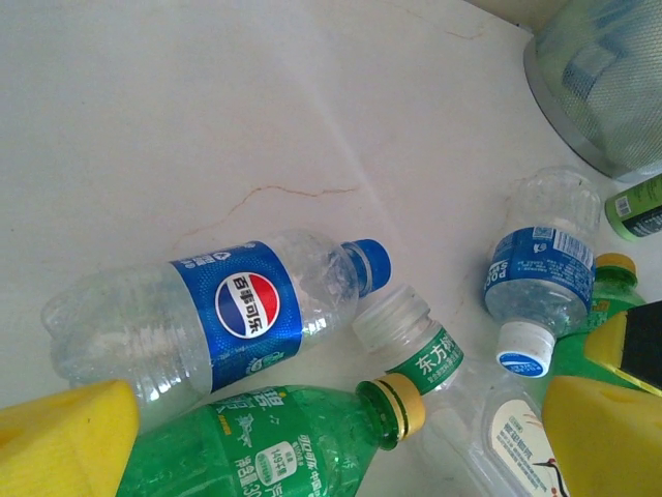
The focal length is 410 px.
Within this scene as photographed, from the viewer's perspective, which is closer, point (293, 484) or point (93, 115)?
point (293, 484)

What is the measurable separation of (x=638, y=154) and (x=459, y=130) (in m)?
0.202

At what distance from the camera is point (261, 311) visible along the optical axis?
0.538 feet

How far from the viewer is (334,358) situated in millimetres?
228

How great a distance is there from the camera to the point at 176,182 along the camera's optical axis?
227mm

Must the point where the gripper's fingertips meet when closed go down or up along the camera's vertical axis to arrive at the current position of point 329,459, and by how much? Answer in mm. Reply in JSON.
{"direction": "down", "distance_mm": 43}

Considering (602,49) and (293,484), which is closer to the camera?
(293,484)

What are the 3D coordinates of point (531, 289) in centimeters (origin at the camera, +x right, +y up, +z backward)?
(12.3, -2.6, -24.9)

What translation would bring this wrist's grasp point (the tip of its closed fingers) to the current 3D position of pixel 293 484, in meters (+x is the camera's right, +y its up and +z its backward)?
(-0.015, -0.046, -0.045)

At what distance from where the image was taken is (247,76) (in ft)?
0.911

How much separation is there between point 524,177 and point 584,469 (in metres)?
0.338

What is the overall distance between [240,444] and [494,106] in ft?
1.254

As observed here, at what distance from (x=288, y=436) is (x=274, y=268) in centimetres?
6.6

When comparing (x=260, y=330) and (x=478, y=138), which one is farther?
(x=478, y=138)

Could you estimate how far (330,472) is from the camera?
14.8cm

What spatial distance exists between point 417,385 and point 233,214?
0.446 ft

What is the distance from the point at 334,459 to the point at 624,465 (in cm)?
10.3

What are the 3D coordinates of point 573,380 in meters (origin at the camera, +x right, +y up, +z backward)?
(0.051, -0.028, -0.086)

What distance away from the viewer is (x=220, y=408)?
0.502 feet

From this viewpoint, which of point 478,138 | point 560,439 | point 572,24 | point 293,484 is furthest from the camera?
point 572,24

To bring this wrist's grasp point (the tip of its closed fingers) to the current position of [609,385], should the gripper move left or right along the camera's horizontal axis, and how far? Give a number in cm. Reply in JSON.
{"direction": "right", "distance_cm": 5.7}

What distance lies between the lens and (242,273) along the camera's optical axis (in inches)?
6.52

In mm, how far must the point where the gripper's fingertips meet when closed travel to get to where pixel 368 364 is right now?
147

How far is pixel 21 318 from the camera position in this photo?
17.4 centimetres

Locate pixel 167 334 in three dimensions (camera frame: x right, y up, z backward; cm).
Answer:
(-5.9, -3.1, -14.5)

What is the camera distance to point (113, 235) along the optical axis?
202 millimetres

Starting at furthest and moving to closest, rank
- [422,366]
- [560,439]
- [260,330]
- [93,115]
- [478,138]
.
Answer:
[478,138] → [93,115] → [422,366] → [260,330] → [560,439]
